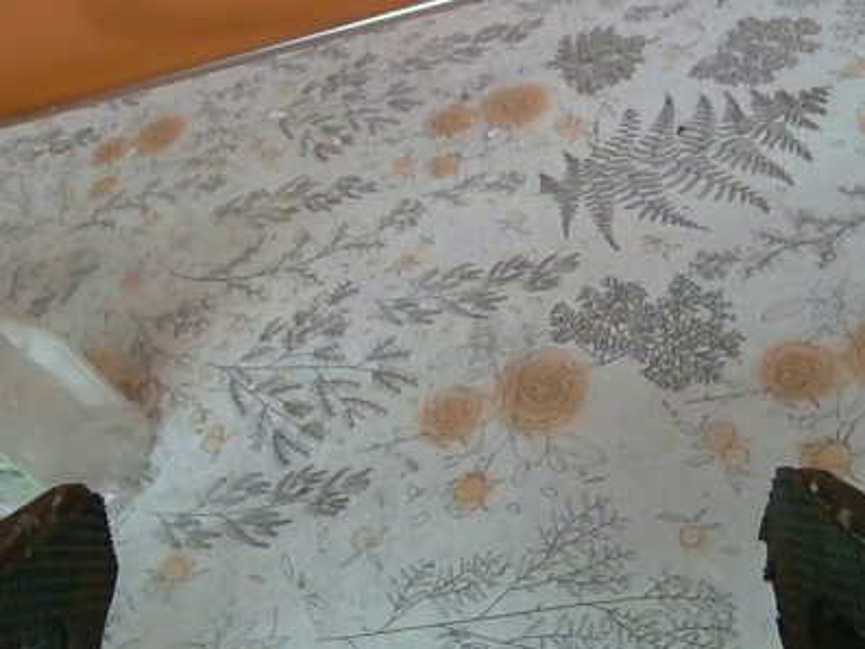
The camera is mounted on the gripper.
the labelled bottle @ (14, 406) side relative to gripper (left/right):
left
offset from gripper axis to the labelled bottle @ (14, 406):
left: 169mm and down: 147mm
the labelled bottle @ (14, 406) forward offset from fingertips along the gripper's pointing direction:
205mm
